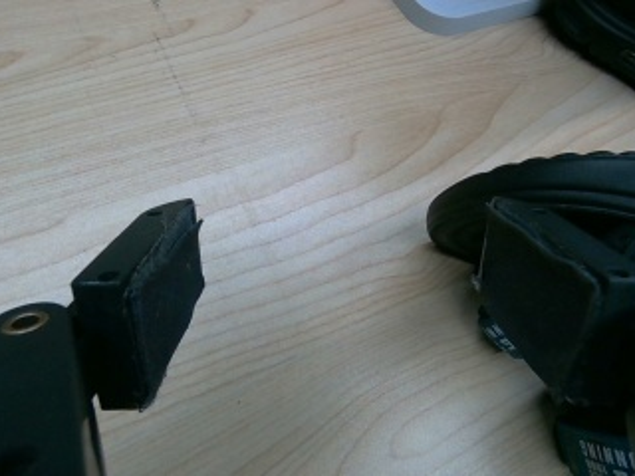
- Find which of the green-accented shoe at (608, 187) and point (80, 135) lies farther from the camera.
- Point (80, 135).
- Do you think point (233, 121) or point (546, 274) is closer to the camera?
- Point (546, 274).
- Tell me the distance from the camera to point (94, 38). Round it.
- 21 centimeters.
- Camera-to-point (310, 106) range? Round it.
- 21 centimeters.
